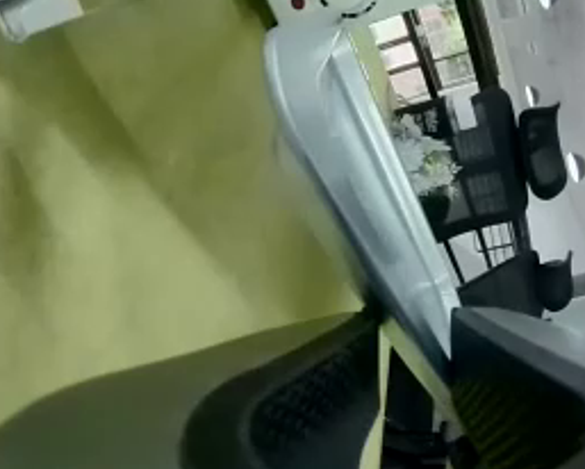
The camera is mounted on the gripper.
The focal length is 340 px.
Which is farther away in this picture, point (121,76) or point (511,190)? Tell me briefly.
Answer:
Of point (121,76) and point (511,190), the one farther from the camera is point (511,190).
Looking at this photo, would you say point (249,165) is nearer to the camera than point (146,347)? True or false?
Answer:
false
Out of point (492,199) and point (221,99), which is closer in? Tell me briefly.
Answer:
Between point (492,199) and point (221,99), the lens is nearest to point (221,99).
What's the depth of point (171,51) in this frame? Tell me briefly.
Answer:
In camera coordinates, point (171,51) has a depth of 20.1 cm.
